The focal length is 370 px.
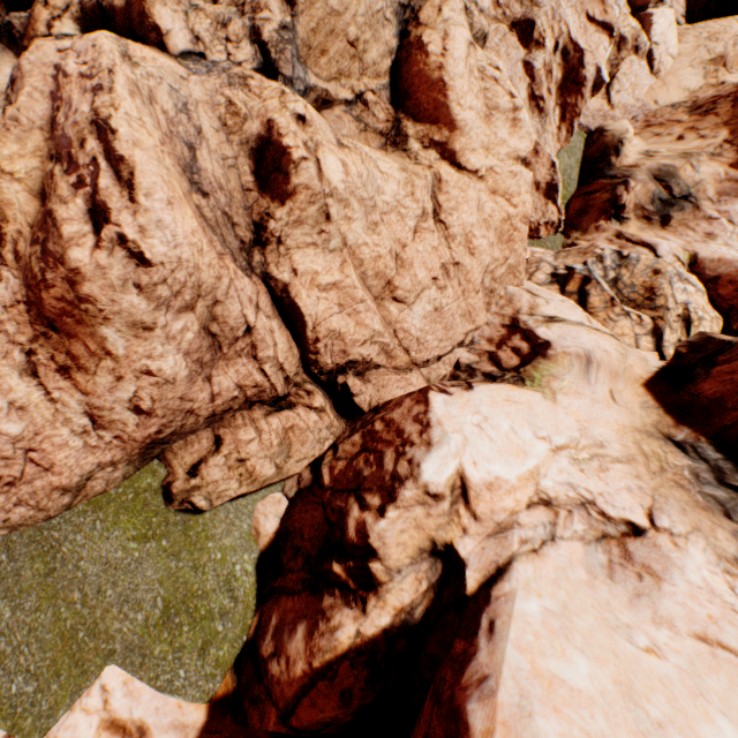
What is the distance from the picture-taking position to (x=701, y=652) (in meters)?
4.33

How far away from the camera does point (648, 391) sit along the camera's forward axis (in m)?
7.90

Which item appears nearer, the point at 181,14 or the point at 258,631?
the point at 258,631

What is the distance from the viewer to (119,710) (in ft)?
16.8

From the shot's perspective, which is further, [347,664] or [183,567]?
[183,567]

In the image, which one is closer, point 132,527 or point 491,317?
point 132,527

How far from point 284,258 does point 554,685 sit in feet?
21.8

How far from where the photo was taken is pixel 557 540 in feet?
17.4

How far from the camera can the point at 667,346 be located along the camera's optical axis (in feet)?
27.6

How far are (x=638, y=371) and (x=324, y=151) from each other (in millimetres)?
7911

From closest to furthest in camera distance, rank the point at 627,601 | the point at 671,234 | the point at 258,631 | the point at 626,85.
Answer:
the point at 627,601 < the point at 258,631 < the point at 671,234 < the point at 626,85

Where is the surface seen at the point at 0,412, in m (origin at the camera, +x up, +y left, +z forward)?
(-0.63, 5.35, 5.36)

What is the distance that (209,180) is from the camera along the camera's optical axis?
5820 mm

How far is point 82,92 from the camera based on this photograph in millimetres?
5020

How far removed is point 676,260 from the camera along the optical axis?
937 cm

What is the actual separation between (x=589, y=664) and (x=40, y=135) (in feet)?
31.4

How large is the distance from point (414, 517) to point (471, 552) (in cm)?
100

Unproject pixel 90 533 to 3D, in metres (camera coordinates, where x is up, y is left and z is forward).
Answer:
(-2.65, 4.48, 5.94)

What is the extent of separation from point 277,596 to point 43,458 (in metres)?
4.22

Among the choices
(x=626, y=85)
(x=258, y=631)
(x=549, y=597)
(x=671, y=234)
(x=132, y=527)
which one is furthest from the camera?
(x=626, y=85)

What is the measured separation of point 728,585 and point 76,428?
962cm

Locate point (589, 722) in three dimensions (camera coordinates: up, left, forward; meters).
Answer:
(-2.97, -1.85, 3.10)

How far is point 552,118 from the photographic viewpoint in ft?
34.5
